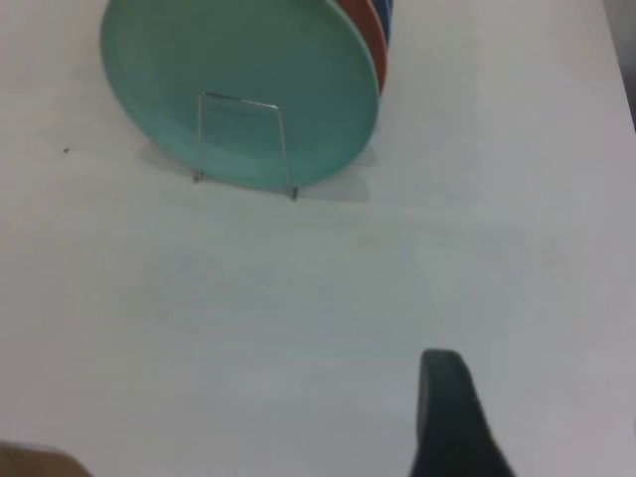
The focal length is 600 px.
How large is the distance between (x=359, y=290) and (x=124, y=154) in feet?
0.77

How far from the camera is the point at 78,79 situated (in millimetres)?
567

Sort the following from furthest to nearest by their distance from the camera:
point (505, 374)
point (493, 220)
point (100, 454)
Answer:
point (493, 220)
point (505, 374)
point (100, 454)

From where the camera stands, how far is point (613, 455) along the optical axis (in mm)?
422

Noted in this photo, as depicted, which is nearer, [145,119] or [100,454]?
[100,454]

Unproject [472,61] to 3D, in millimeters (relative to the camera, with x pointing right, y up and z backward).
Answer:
(162, 185, -617)

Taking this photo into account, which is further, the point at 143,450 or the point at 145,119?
the point at 145,119

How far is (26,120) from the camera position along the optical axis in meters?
0.54

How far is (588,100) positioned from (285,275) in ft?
1.17

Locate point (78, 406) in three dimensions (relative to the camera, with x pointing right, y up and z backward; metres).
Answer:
(-0.159, -0.111, -0.414)

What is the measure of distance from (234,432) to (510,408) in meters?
0.20

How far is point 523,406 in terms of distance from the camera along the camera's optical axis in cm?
43.5

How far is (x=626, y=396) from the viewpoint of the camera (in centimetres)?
44.5

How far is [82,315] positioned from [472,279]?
30.1 centimetres

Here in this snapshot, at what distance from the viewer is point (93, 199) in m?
0.50

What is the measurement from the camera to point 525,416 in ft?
1.42

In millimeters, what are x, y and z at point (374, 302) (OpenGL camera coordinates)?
(48, -46, -470)

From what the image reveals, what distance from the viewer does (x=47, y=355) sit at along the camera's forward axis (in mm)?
431

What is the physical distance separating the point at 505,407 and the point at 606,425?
7.2 cm

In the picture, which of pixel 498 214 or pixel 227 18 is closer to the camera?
pixel 227 18

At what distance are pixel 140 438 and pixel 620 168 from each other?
18.41 inches

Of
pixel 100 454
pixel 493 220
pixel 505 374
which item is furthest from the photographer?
pixel 493 220

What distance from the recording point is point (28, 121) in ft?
1.76
